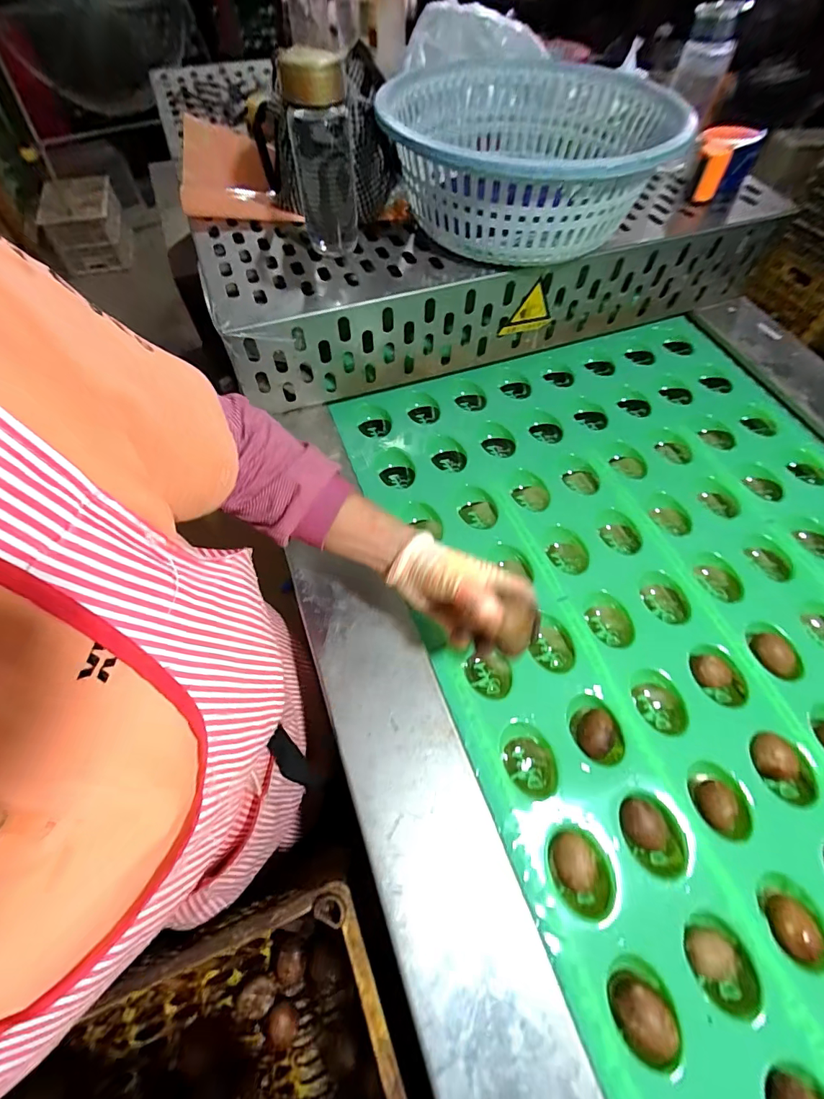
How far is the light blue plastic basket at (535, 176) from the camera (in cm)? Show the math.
Edges: (379, 126), (697, 126)
True span ≈ 43.3 cm
Span in pixels = 697 - 379 = 318 px
Focal length ≈ 430 px
Depth = focal length * true span / span in pixels = 430 * 43.3 / 318 = 58.6 cm
